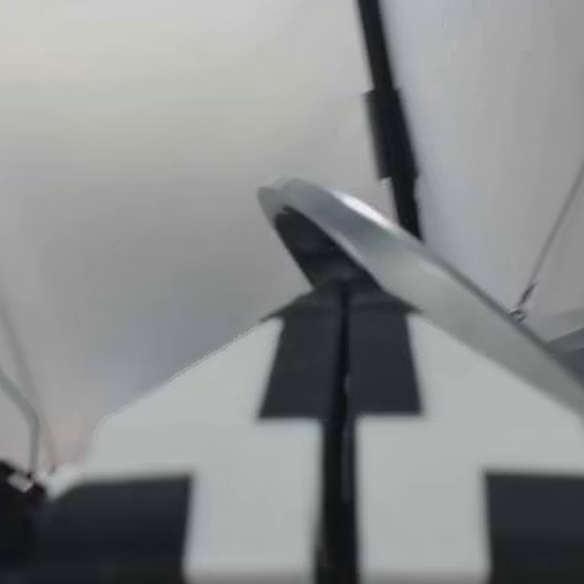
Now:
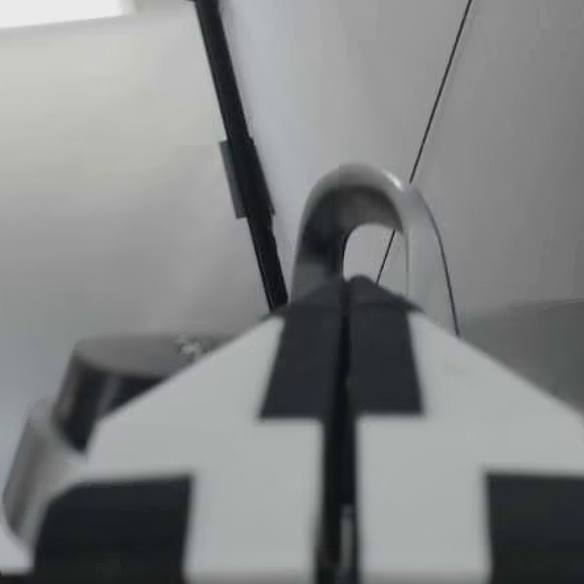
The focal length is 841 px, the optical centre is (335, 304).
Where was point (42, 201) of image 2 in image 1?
[169, 155]
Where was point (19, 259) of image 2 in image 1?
[143, 217]
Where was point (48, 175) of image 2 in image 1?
[176, 128]
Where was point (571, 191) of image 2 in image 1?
out of view
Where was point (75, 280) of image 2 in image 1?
[200, 241]
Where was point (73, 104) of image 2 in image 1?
[205, 50]
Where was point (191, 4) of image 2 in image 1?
out of view
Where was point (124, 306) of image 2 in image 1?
[250, 272]
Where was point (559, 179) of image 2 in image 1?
out of view
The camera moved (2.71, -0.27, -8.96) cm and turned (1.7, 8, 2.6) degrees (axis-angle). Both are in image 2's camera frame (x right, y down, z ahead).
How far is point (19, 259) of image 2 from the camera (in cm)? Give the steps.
Match in image 1: (143, 217)
Lens distortion: small
With the camera's turn undone = (143, 217) rotated by (-1.7, -8, -2.6) degrees = (12, 251)
Shift in y = 251 − 259 = -8 px, too small to triangulate
Depth by eye ≈ 92.1 cm
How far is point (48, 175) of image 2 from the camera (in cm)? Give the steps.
Match in image 1: (176, 128)
Lens distortion: small
With the camera's turn undone = (176, 128) rotated by (-1.7, -8, -2.6) degrees = (44, 158)
Shift in y = 158 − 175 = -17 px
Pixels from centre = 158 − 304 = -146 px
Depth = (focal length × move down − pixels from centre × move ahead) ÷ shift = (841 × (-0.27) − (-146) × (-8.96)) ÷ (-17) = (-227.07 − 1308.16) ÷ (-17) = -1535.23 ÷ (-17) = 90.3 cm
